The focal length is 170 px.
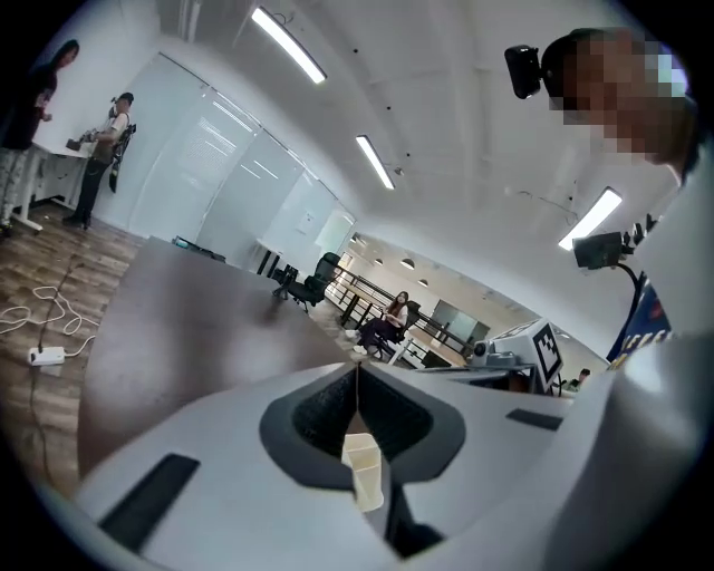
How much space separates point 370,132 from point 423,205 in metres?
2.12

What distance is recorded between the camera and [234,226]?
7.836 feet

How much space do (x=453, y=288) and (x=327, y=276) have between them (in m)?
4.64

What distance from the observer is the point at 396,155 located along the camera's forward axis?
9.341 feet

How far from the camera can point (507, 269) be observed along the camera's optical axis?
261.3 cm

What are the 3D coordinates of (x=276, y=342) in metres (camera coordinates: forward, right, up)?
(0.511, -0.266, -0.203)

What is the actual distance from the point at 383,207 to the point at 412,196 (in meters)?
0.82

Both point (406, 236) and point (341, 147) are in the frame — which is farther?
point (406, 236)

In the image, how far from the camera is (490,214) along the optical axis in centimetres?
290.6

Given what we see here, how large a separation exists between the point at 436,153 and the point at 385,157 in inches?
42.02

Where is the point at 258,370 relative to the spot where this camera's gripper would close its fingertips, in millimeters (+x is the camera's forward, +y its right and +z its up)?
(247, -253, -169)

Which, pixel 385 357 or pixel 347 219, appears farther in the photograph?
pixel 347 219

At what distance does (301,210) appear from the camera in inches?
123.37

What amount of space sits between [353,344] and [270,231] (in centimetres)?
252.8

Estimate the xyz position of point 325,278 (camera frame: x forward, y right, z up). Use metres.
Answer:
(2.482, -0.462, 0.059)

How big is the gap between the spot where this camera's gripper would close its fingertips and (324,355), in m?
0.57

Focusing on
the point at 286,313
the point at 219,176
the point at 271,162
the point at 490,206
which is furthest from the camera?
the point at 490,206

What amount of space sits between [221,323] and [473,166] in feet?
12.12

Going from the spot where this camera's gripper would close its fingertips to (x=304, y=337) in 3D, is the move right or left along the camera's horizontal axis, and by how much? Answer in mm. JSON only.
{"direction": "left", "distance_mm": 223}

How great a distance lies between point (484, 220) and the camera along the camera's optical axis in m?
3.02

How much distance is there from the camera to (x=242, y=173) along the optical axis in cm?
206.2

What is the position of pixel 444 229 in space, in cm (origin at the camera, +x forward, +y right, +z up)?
(340.5, 197.2, 118.5)

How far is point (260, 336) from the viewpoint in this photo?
1.610 ft

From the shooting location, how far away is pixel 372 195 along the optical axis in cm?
427.7

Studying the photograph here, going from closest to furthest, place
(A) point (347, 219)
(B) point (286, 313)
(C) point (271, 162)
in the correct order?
(B) point (286, 313) < (C) point (271, 162) < (A) point (347, 219)

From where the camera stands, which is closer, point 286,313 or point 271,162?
point 286,313

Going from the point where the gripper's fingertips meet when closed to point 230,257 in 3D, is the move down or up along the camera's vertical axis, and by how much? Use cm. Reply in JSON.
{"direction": "up", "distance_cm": 49.9}
